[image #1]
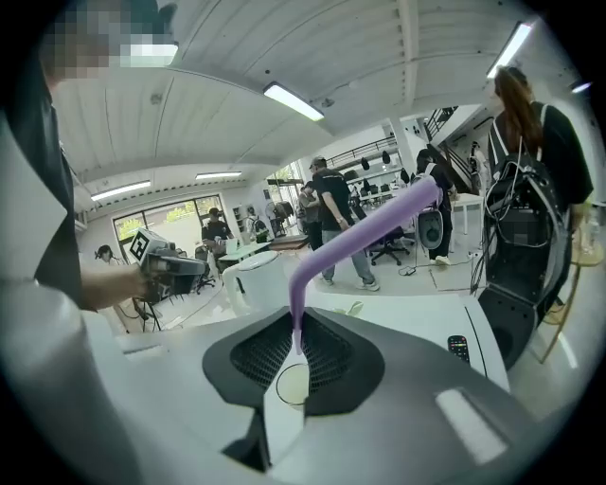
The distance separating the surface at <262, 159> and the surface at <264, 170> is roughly 3 ft.
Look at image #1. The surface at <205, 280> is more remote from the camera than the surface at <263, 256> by 10 ft.
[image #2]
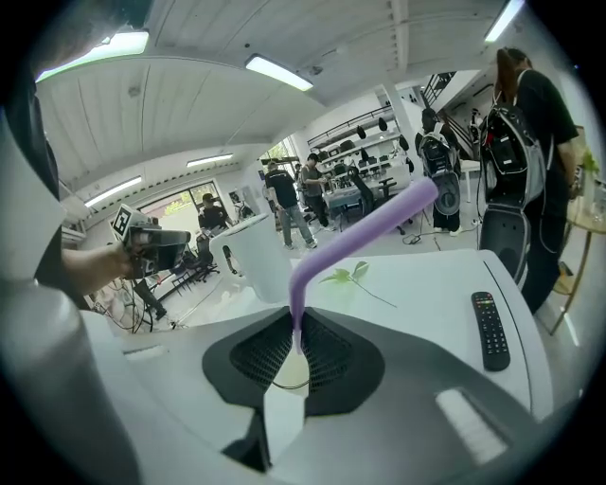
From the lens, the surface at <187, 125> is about 5 ft away.
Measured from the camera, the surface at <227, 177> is 15 ft away.
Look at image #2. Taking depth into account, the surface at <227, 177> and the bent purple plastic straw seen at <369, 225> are 18 ft apart.
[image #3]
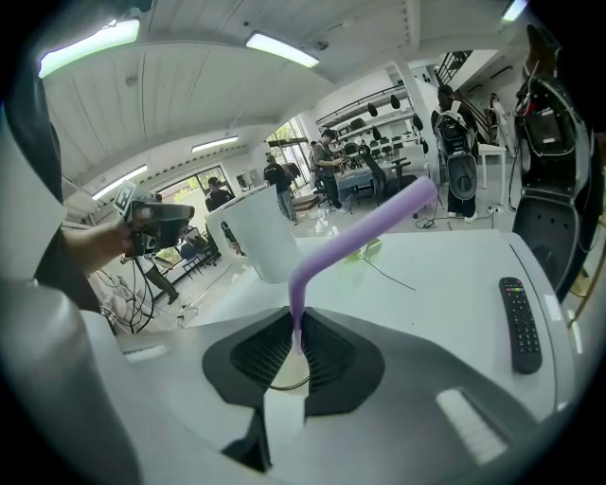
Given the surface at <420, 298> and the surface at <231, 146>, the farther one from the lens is the surface at <231, 146>.
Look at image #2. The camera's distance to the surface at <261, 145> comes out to 13 ft.
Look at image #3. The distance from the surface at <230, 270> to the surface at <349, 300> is 10 ft.
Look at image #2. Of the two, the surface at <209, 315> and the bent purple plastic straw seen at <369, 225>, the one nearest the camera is the bent purple plastic straw seen at <369, 225>.
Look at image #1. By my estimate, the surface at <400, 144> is 8 ft from the camera.
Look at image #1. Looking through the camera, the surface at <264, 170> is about 15 ft away.
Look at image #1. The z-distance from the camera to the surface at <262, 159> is 12 ft.
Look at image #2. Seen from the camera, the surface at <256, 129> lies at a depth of 10 ft.
